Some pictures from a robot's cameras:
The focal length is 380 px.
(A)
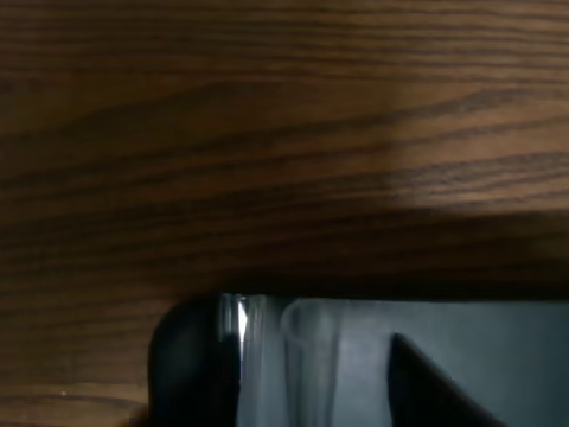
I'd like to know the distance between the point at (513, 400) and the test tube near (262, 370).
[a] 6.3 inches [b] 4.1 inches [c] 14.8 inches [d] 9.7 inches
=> b
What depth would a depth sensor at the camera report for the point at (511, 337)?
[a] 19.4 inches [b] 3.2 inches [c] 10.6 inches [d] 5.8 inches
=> d
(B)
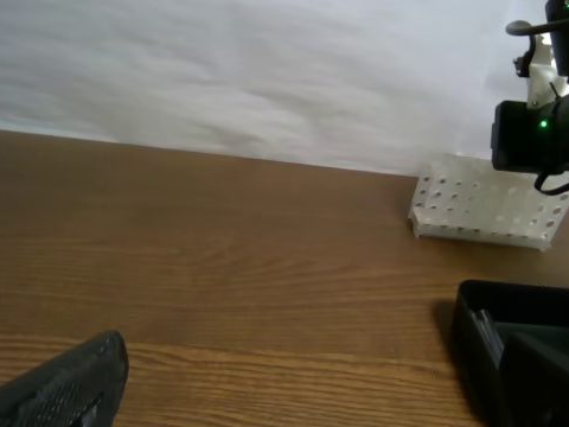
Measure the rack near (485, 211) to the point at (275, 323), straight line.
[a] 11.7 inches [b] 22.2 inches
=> a
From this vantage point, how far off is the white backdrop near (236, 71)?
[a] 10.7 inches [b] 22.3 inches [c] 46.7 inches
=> b
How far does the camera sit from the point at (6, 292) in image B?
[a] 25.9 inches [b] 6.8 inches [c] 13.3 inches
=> c
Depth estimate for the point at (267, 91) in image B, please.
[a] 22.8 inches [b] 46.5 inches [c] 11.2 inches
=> a
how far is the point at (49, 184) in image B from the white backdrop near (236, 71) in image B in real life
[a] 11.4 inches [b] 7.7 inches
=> a
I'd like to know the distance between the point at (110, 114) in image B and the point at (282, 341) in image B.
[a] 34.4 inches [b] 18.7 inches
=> b
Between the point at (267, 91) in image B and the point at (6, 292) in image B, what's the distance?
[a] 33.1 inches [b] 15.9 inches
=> b
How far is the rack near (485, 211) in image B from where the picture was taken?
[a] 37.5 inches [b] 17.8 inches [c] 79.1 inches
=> b
